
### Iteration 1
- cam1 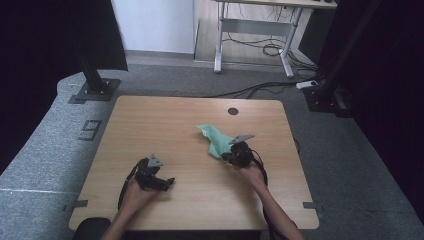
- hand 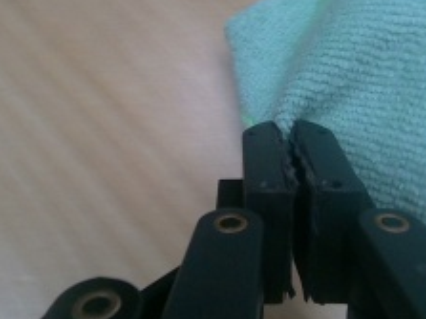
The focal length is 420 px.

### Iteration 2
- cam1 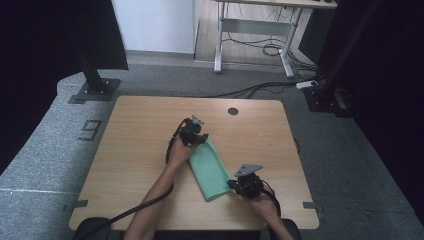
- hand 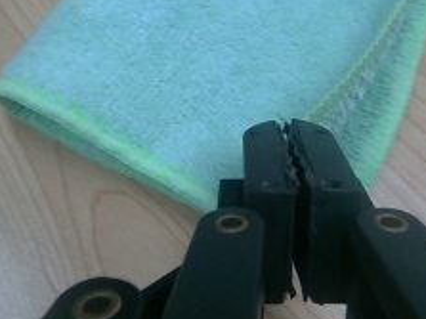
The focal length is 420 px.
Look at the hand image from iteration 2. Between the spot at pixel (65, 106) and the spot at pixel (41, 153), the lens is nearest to the spot at pixel (65, 106).

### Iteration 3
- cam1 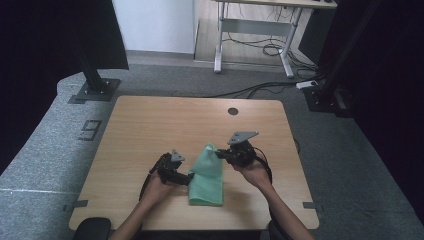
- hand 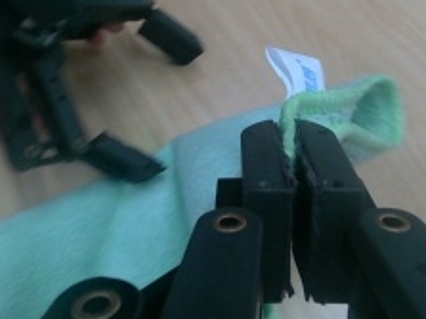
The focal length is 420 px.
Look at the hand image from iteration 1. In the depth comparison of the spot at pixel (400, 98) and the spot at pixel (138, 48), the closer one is the spot at pixel (400, 98).
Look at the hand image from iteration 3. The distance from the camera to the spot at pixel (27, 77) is 208mm.
